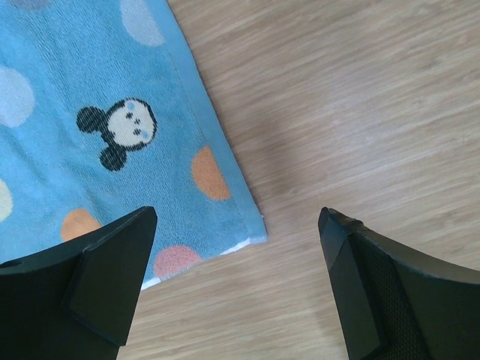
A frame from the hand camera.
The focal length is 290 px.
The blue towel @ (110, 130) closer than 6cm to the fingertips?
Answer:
No.
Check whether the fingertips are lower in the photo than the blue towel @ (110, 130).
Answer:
Yes.
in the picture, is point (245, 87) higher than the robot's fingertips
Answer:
Yes.
